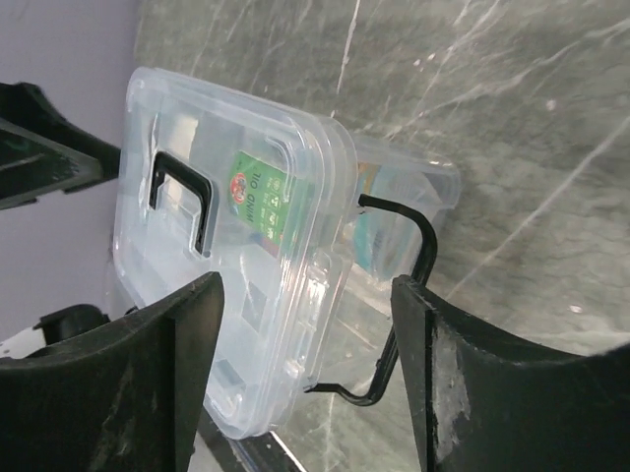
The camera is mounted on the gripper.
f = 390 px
The distance between the lens and pixel (271,147) is 17cm.
In this image, the depth of pixel (239,133) is roughly 19cm.
Of pixel (83,345) and pixel (526,286), nearest the camera position is pixel (83,345).
In this image, pixel (441,24) is behind pixel (305,204) by roughly 9cm.
The segment joining pixel (526,286) and pixel (239,133) has a length of 18cm.
